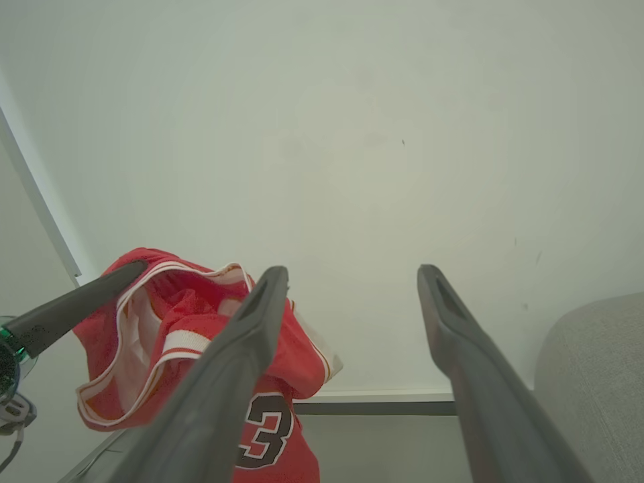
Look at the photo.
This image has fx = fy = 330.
What is the true 3D distance from pixel (519, 184) to pixel (620, 140)? Tell me briefly.

Around 14.6 centimetres.

What is the true 3D distance from pixel (364, 307) to pixel (606, 153)? Tell me briefly.

Around 48.6 centimetres.

What is the true 3D distance from pixel (40, 83) to pixel (197, 202)? Tell me briefly.

Around 47.2 centimetres.

How far away from the viewer does pixel (40, 83) sit? Tell me briefly.

Approximately 82.9 centimetres.

Depth reading at pixel (606, 153)? Answer in a sentence.

Pixel (606, 153) sits about 43.4 centimetres away.

